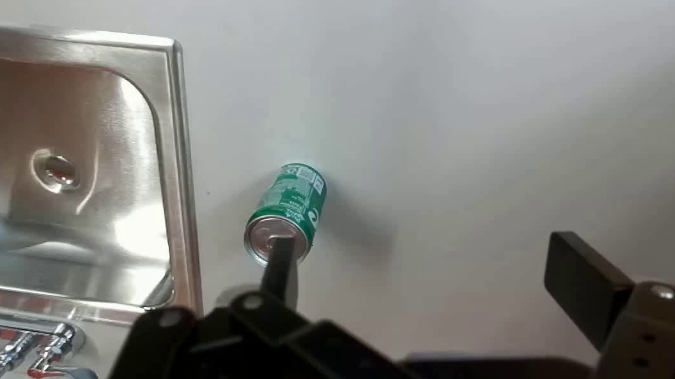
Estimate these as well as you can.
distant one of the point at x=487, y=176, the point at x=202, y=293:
point at x=202, y=293
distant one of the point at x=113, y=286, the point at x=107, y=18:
point at x=113, y=286
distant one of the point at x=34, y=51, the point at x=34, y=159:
point at x=34, y=159
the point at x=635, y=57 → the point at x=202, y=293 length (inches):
19.4
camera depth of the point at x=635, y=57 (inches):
15.1
